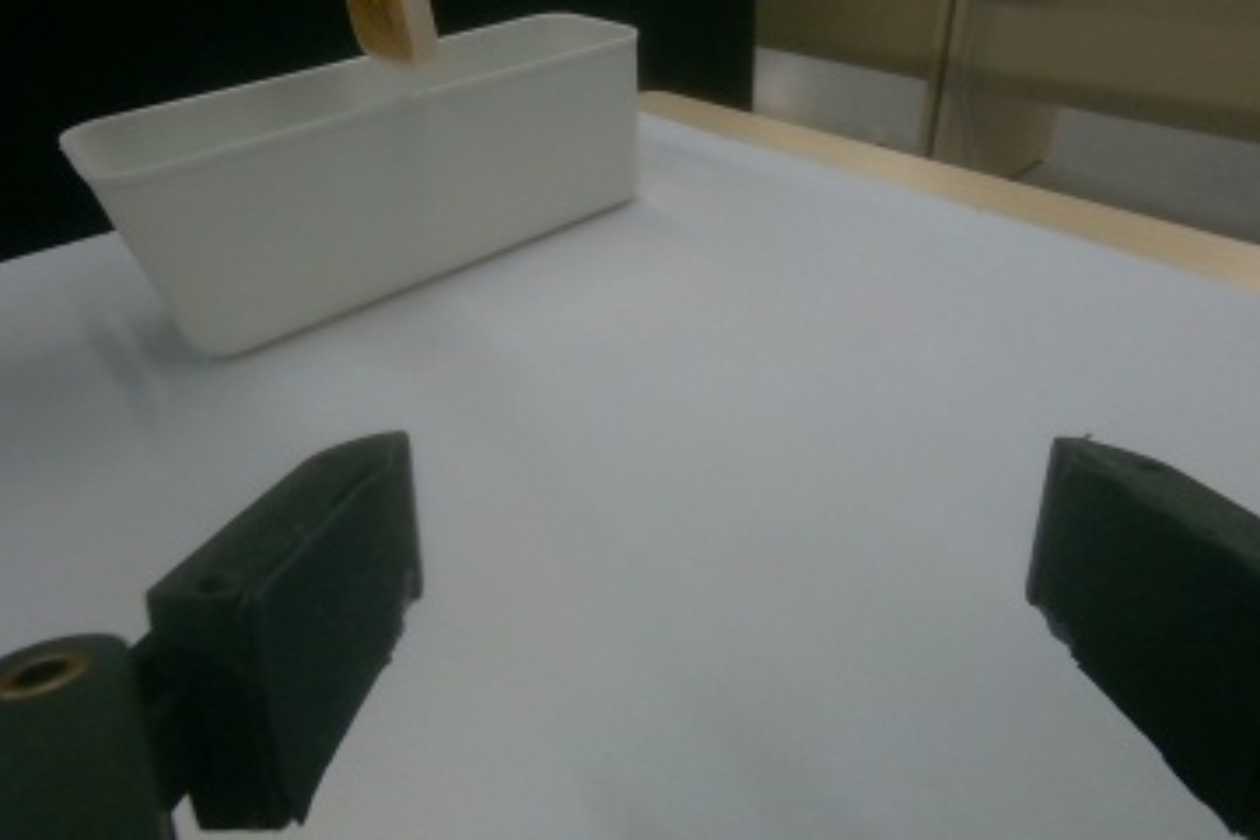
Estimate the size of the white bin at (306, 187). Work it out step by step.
True size ≈ 25.7 cm
Edges: (131, 244), (635, 124)
Apparent size = √((635 − 131)² + (244 − 124)²) = 518 px
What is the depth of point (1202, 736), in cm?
7.2
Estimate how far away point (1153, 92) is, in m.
1.419
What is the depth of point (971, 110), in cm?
176.0
